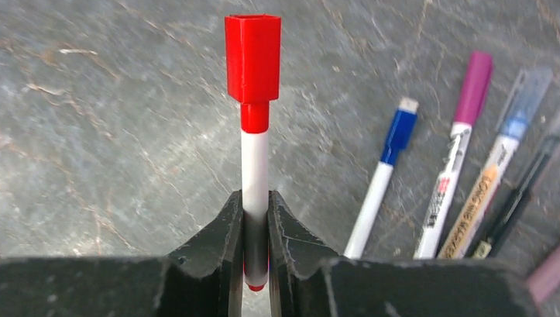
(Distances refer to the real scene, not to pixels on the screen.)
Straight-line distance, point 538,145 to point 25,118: 36.0 cm.
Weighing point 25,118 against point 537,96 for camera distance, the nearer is point 537,96.
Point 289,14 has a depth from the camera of 22.5 cm.
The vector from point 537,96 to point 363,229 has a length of 12.1 cm.
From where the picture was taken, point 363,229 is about 20.6 cm away.
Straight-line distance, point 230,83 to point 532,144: 18.6 cm.
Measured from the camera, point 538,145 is 19.6 cm away.
